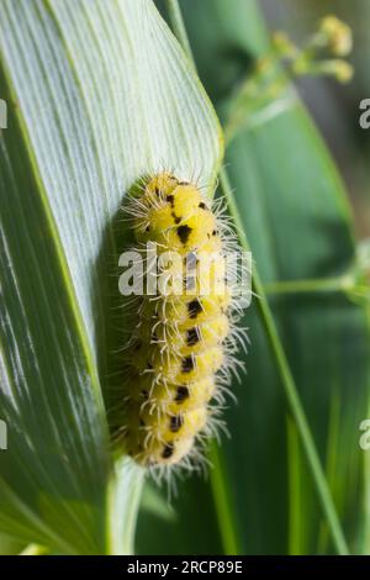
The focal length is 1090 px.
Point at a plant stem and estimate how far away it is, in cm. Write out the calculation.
Position in the image: (290, 384)
Opposite edges: (223, 169), (342, 551)
Apparent size = √((342 − 223)² + (551 − 169)²) = 400 px
Physical size ≈ 2.9 cm
Depth = focal length × physical size / apparent size = 1090 × 2.9 / 400 = 7.9 cm
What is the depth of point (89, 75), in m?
0.061
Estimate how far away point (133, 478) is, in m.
0.078
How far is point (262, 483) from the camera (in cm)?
9.2
